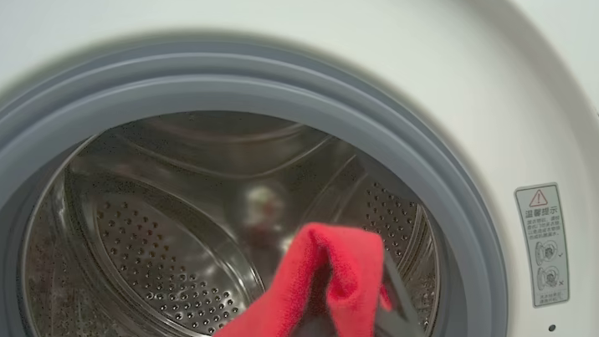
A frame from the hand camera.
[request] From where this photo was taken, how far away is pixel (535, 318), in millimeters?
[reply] About 241 mm.
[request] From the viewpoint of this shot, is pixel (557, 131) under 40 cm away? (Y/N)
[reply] Y.
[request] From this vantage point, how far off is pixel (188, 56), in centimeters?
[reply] About 20.4 cm.
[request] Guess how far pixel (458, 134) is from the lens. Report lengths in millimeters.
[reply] About 215 mm.
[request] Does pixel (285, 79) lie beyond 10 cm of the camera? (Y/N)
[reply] Y.
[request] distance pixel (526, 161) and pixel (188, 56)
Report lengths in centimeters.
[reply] About 18.4 cm.
